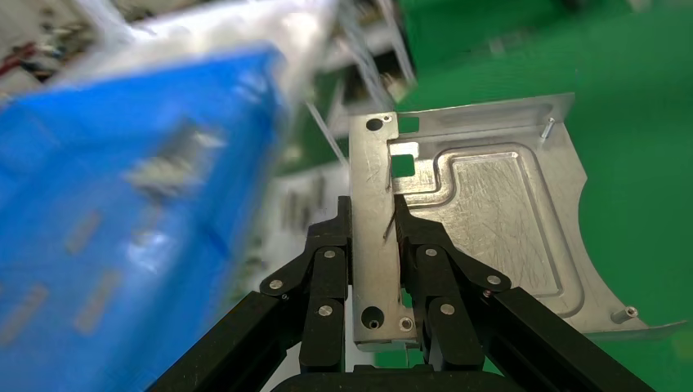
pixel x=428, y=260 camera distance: 118 mm.
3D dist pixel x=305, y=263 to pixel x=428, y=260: 41 mm.
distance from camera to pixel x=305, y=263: 119 mm.
